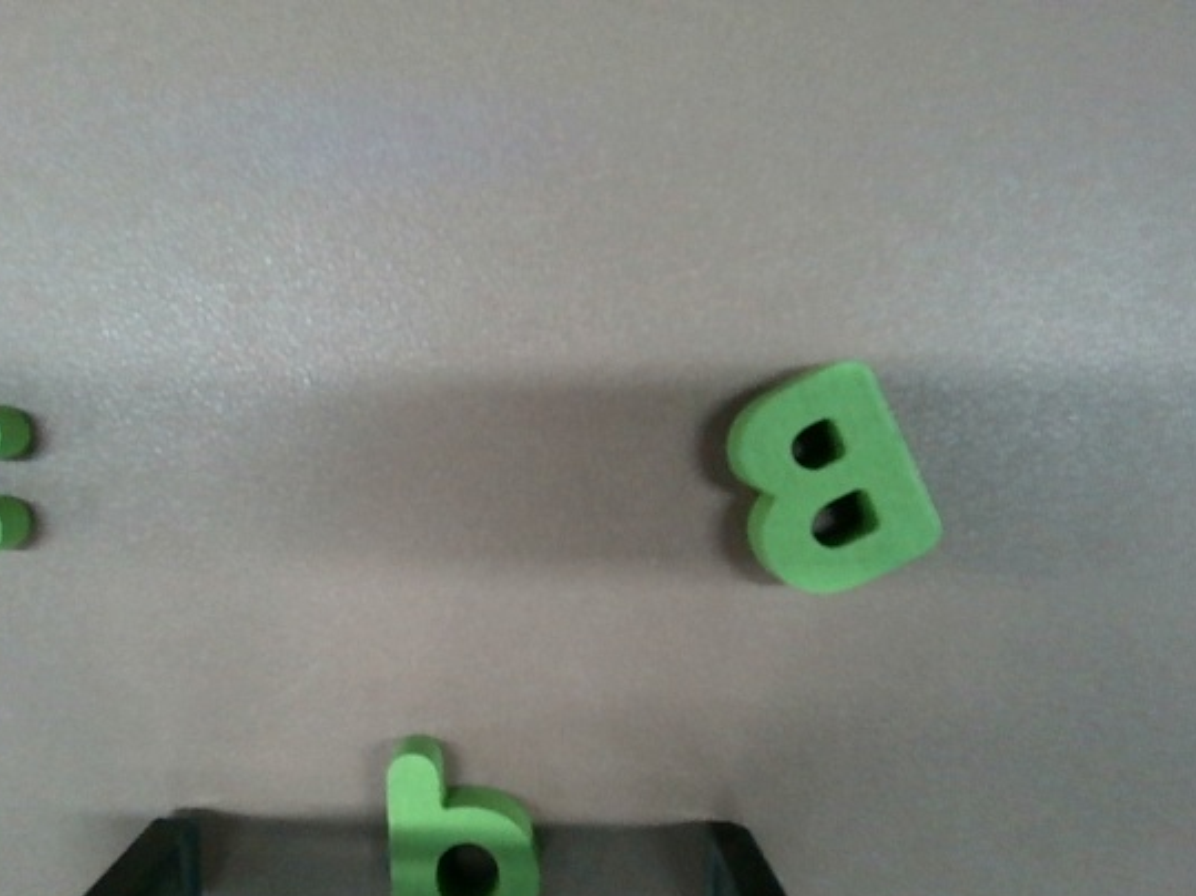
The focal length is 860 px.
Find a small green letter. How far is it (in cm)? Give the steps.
Position in the image: (447, 830)
Opposite edges: (389, 842), (533, 835)
Size in pixels = √((533 − 389)² + (842 − 835)²) = 144 px
True size ≈ 2.3 cm
Distance = focal length × true size ÷ size in pixels = 860 × 2.3 ÷ 144 = 13.7 cm
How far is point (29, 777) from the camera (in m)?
0.146
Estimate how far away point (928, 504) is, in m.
0.124
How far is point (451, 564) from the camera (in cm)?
13.8
